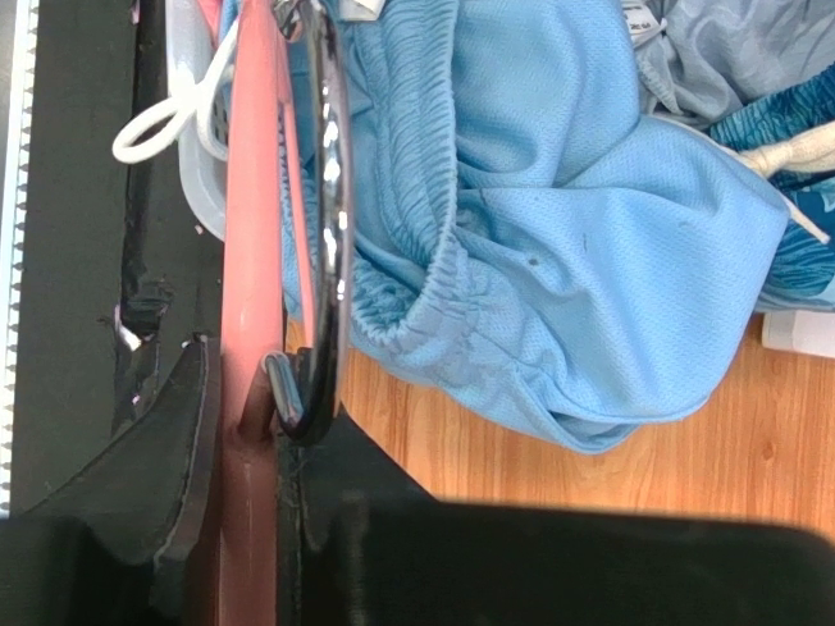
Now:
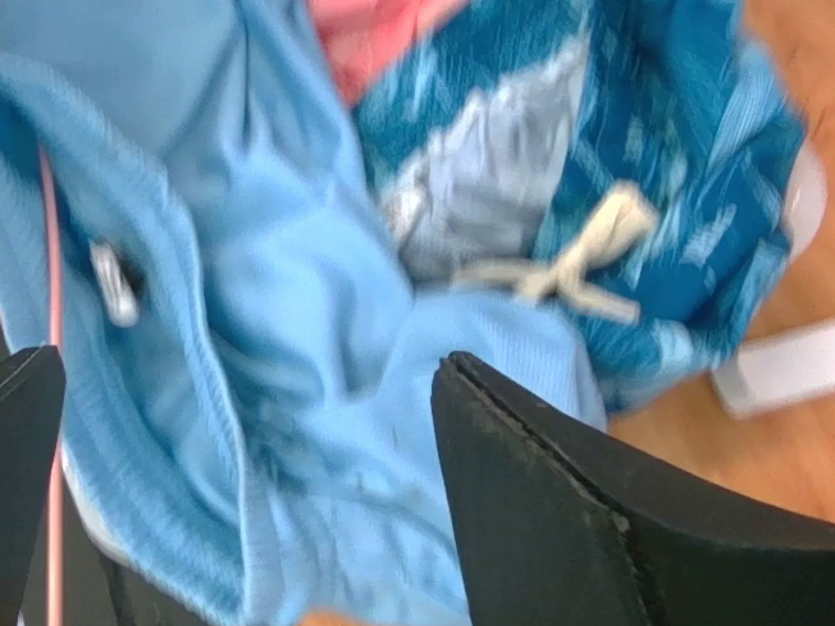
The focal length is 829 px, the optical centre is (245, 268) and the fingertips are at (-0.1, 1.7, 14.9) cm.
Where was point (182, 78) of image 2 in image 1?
out of view
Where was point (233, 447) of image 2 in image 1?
[443, 185]
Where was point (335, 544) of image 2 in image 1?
[479, 313]
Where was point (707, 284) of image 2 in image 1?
out of view
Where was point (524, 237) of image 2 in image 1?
[721, 113]
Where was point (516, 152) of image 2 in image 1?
[772, 24]
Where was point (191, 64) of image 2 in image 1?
out of view
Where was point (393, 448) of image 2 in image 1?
[581, 250]
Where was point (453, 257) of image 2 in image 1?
[655, 99]
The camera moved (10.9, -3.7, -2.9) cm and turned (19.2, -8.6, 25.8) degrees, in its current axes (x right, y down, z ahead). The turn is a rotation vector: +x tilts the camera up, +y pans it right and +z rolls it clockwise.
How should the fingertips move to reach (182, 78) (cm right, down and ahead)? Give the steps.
Same point in image 1: out of view, so can't triangulate
Depth by eye ≈ 38.9 cm
Right of the camera = (x - centre x) * depth / focal length = (182 - 245) * 38.9 / 829 = -3.0 cm
Down from the camera = (y - centre y) * depth / focal length = (78 - 268) * 38.9 / 829 = -8.9 cm
From the fingertips = (right, down, depth) - fingertips = (-3.0, -8.9, 38.9) - (-0.1, 1.7, 14.9) = (-2.9, -10.6, 24.0) cm
Between the fingers? no
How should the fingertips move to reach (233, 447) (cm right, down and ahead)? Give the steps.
Same point in image 1: (443, 185)
Lens distortion: small
Corrected for the turn = (443, 185) rotated by (-19.2, 8.6, -25.8) degrees = (582, 348)
Shift in x = 582 - 233 = 349 px
Pixels from centre = 582 - 245 = 337 px
Depth = (focal length * move right - pixels from centre * move ahead) / shift = (829 * 10.9 - 337 * (-2.9)) / 349 = (9036.1 - (-977.3)) / 349 = 10013.4 / 349 = 28.7 cm
Right of the camera = (x - centre x) * depth / focal length = (233 - 245) * 28.7 / 829 = -0.4 cm
Down from the camera = (y - centre y) * depth / focal length = (447 - 268) * 28.7 / 829 = 6.2 cm
From the fingertips = (right, down, depth) - fingertips = (-0.4, 6.2, 28.7) - (-0.1, 1.7, 14.9) = (-0.3, 4.5, 13.8) cm
Between the fingers? no
